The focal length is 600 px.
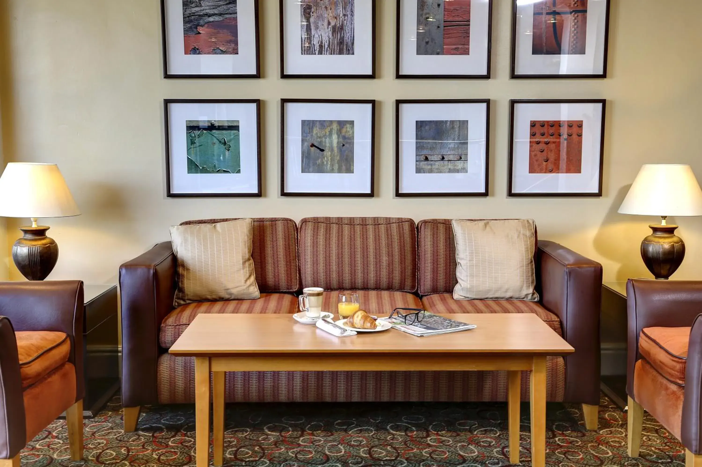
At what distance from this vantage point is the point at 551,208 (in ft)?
12.0

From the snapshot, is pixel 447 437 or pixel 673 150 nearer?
pixel 447 437

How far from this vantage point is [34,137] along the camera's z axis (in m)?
3.53

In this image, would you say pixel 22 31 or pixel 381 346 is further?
pixel 22 31

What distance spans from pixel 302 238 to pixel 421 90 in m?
1.14

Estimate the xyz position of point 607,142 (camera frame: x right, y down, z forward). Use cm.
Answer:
(155, -55, 360)

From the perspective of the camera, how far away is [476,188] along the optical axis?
3.63 metres

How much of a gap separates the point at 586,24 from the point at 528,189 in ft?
3.35

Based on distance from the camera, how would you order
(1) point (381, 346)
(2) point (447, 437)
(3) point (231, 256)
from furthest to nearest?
(3) point (231, 256), (2) point (447, 437), (1) point (381, 346)

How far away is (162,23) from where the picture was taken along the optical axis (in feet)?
11.4

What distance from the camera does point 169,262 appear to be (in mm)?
2945

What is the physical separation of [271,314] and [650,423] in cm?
183

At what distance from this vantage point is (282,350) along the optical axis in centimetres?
198

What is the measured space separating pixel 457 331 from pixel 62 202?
2150mm

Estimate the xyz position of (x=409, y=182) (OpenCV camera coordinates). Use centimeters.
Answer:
(36, -31, 363)

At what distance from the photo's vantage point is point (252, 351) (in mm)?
1978

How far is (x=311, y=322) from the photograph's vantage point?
2.31 m

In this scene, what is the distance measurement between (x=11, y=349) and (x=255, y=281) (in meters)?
1.38

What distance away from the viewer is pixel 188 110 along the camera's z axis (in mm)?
3541

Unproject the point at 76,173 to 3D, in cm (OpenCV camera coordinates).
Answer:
(-164, -36, 356)

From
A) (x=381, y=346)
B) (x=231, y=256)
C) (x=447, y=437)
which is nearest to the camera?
(x=381, y=346)

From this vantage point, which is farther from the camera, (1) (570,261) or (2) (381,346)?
(1) (570,261)

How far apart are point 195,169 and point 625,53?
2.65 metres
